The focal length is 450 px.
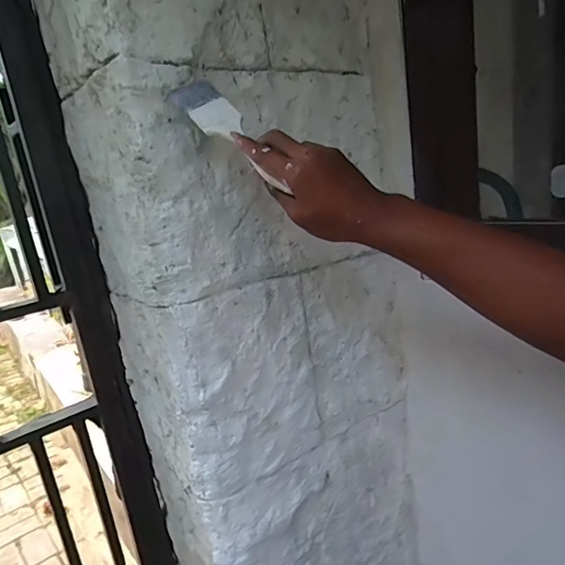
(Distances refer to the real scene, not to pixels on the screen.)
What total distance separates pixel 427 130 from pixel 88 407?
716 mm

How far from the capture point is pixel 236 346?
63.4 centimetres

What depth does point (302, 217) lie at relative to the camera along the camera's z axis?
47.0 cm

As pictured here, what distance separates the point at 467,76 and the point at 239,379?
1.770 feet

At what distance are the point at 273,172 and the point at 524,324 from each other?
28.7 centimetres

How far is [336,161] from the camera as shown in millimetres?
477

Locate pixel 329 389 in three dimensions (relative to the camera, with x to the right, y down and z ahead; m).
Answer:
(0.079, 0.181, 0.753)

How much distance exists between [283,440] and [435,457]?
342 mm

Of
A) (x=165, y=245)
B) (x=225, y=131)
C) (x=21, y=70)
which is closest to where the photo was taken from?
(x=225, y=131)

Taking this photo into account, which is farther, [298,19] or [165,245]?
[298,19]

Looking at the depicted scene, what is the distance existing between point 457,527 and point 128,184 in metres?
0.851

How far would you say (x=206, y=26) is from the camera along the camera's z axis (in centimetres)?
55.7

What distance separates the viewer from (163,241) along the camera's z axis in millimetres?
567

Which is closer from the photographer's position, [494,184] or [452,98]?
[452,98]

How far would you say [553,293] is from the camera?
0.386 metres

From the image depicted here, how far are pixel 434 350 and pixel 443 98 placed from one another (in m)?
0.412

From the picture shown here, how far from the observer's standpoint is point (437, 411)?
831 mm

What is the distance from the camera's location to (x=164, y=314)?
593 mm

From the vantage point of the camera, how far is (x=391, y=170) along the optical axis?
0.755m

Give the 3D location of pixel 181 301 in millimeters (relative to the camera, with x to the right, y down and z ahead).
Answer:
(-132, 25, 589)

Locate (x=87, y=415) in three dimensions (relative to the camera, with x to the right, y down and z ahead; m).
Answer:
(-0.333, 0.227, 0.774)

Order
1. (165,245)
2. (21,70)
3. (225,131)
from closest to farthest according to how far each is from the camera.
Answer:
(225,131) → (165,245) → (21,70)

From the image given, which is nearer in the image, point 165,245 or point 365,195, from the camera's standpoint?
point 365,195
